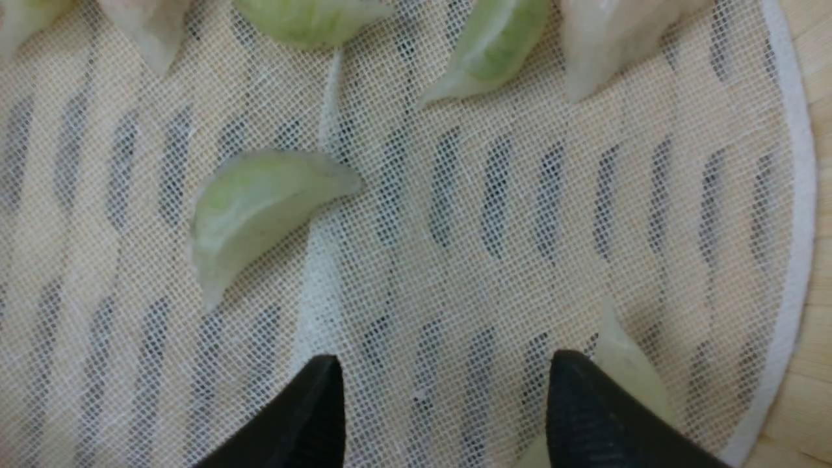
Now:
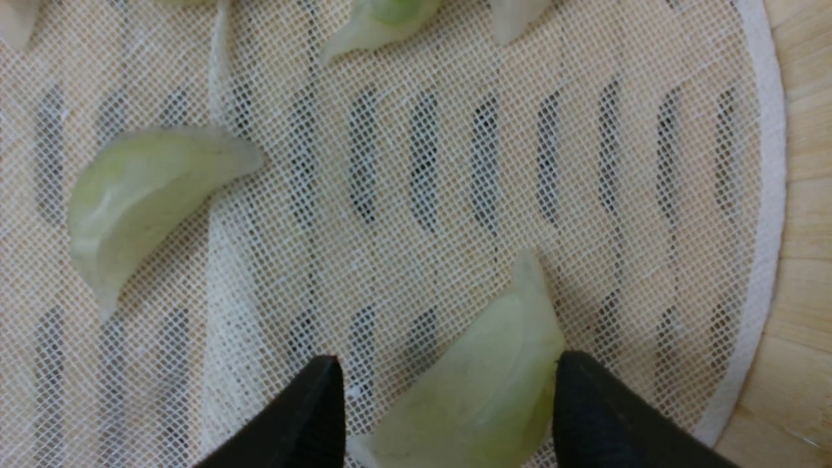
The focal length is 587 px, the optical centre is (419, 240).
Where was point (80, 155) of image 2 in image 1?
[202, 168]
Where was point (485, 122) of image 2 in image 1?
[552, 166]
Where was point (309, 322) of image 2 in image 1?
[387, 326]
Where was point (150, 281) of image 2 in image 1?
[251, 281]
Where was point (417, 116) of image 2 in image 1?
[494, 157]
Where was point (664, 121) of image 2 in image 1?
[709, 177]
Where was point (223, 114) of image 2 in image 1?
[329, 143]
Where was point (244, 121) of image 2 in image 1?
[346, 150]
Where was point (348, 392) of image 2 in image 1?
[414, 394]
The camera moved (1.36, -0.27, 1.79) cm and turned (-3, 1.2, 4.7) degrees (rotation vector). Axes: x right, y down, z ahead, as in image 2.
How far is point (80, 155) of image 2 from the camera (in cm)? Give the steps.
Match in image 1: (202, 168)
Lens distortion: small
With the camera's turn undone = (202, 168) rotated by (3, -1.2, -4.7) degrees = (180, 155)
Parallax in x = 180 - 80 = 100 px
Pixels from centre = 180 - 419 = -239 px
Depth = (focal length · move right - pixels from centre · move ahead) / parallax = (587 · 1.36 - (-239) · 1.79) / 100 = (798.32 - (-427.81)) / 100 = 1226.13 / 100 = 12.3 cm
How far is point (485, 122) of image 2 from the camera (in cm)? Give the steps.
Match in image 1: (552, 166)
Lens distortion: small
With the camera's turn undone = (552, 166) rotated by (3, -1.2, -4.7) degrees = (532, 125)
Parallax in x = 532 - 485 = 47 px
Pixels from centre = 532 - 419 = 113 px
Depth = (focal length · move right - pixels from centre · move ahead) / parallax = (587 · 1.36 - 113 · 1.79) / 47 = (798.32 - 202.27) / 47 = 596.05 / 47 = 12.7 cm
